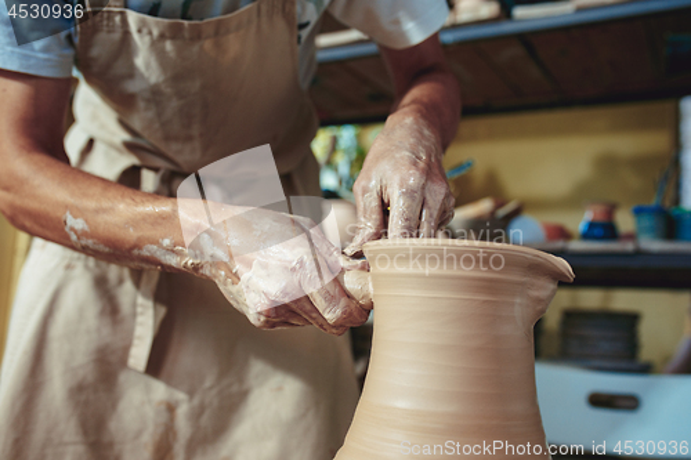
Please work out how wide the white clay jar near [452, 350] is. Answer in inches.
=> 7.6 in
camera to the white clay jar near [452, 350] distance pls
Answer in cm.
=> 65.4 cm
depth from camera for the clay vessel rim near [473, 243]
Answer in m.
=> 0.628 m
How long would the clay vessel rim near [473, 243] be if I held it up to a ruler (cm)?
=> 18.6 cm
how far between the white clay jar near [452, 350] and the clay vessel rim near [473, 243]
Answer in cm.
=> 9.7 cm
